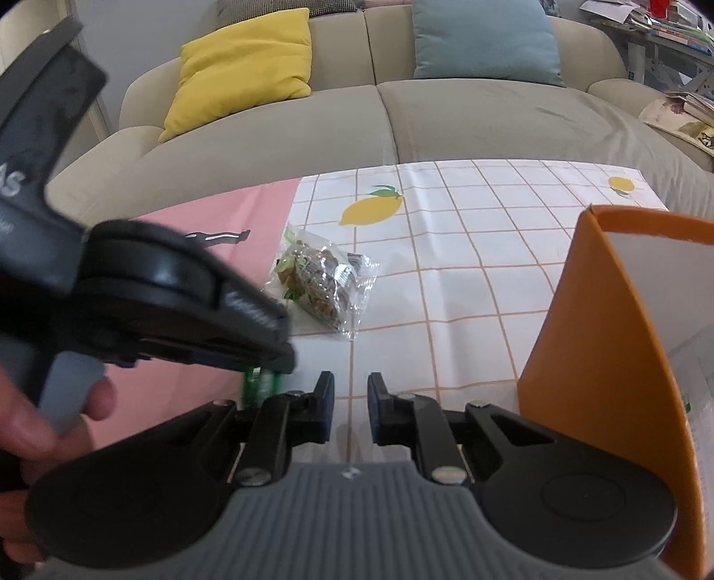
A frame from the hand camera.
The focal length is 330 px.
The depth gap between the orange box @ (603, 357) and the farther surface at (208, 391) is 12.2 centimeters.
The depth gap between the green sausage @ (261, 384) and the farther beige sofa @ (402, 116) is 35.4 centimeters.
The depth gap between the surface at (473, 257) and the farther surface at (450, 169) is 11.5 centimeters.
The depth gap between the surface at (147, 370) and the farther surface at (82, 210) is 37.4 centimeters.
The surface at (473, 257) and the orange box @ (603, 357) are 18.0 centimeters apart.
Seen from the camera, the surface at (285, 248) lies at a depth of 29.6 centimeters.
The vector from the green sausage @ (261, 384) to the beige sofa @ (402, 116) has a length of 54.0 centimeters.
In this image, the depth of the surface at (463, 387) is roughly 17.6 centimeters.
